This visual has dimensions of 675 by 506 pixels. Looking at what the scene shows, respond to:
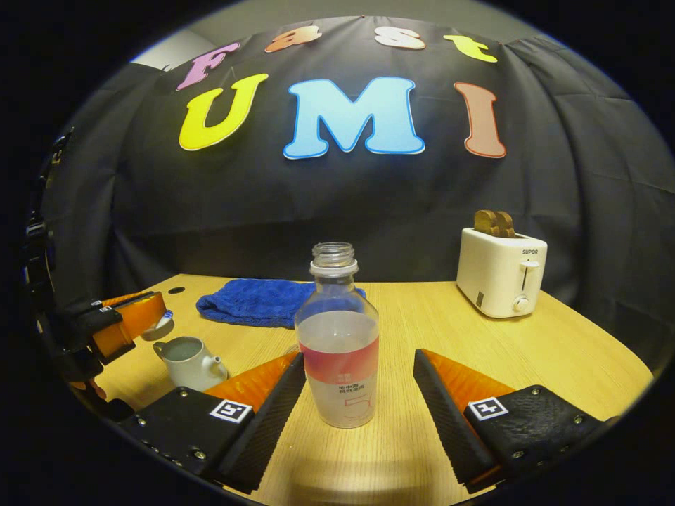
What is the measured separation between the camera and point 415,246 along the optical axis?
1.673ft

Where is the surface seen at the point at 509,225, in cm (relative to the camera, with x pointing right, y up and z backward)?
(31.4, 6.2, -32.3)

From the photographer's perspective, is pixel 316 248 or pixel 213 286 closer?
pixel 316 248

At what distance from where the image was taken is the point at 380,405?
0.577 feet

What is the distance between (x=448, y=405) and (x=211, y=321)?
41.5 cm

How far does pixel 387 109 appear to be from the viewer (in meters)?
0.44

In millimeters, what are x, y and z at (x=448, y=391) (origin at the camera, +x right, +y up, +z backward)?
(51, -75, -77)

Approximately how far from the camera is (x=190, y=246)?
0.62m

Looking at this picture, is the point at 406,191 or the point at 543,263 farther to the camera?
the point at 406,191

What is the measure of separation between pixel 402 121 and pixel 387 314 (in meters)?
0.50

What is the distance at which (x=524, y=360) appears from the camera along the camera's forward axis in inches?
7.29

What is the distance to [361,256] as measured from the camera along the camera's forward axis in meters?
0.54

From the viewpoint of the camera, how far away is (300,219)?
0.53m

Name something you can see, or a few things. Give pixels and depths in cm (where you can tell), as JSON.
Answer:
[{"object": "white toaster", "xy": [502, 270], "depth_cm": 28.2}, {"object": "lid", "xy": [160, 329]}, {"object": "open white teapot", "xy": [189, 360], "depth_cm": 16.7}, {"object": "uncapped clear water bottle", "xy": [339, 352]}, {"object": "wooden table", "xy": [539, 358]}]

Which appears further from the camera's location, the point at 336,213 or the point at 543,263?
the point at 336,213

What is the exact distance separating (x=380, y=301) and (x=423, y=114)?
521 millimetres

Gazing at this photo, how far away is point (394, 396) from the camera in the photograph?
187 mm

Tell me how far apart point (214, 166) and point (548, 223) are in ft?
3.20
